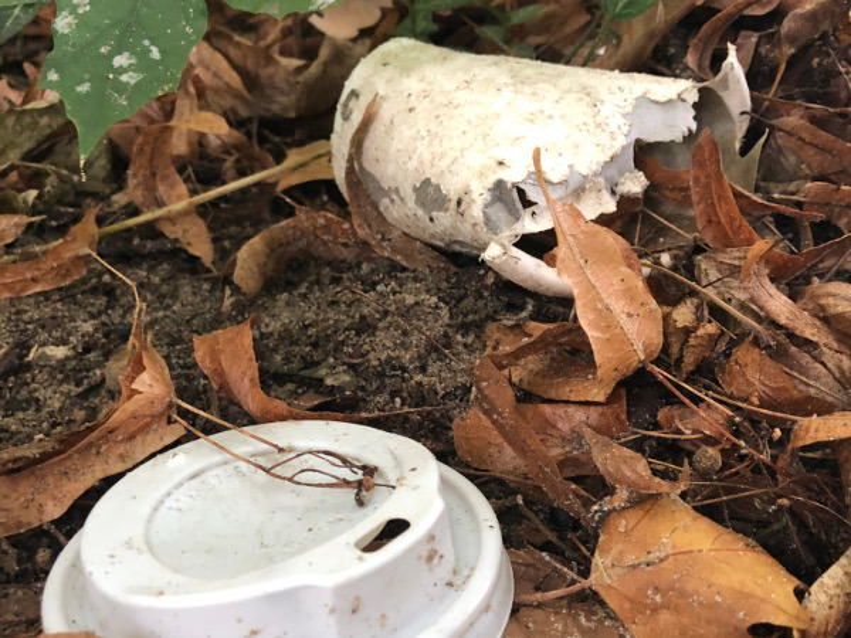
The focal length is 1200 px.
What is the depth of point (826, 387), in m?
0.289
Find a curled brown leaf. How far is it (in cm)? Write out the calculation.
Position in the image: (606, 297)
Edge pixels: (538, 155), (629, 373)
Span in pixels = √((629 - 538)² + (373 - 155)²) = 236 px
Actual span ≈ 5.7 cm
Distance = focal length × actual span / span in pixels = 1200 × 5.7 / 236 = 29.0 cm
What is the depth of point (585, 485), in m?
0.292
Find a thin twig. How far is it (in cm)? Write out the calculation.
Position in the image: (715, 301)
Edge pixels: (641, 262), (772, 339)
Span in pixels = √((772 - 641)² + (339 - 262)²) = 152 px
Actual span ≈ 3.7 cm
Distance = focal length × actual span / span in pixels = 1200 × 3.7 / 152 = 29.2 cm
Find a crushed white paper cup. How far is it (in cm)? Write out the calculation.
Position in the image: (497, 135)
Edge pixels: (332, 155), (746, 124)
Span in pixels = √((746 - 332)² + (155 - 124)²) = 415 px
Actual span ≈ 11.4 cm
Distance = focal length × actual span / span in pixels = 1200 × 11.4 / 415 = 33.0 cm
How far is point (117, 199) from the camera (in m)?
0.401
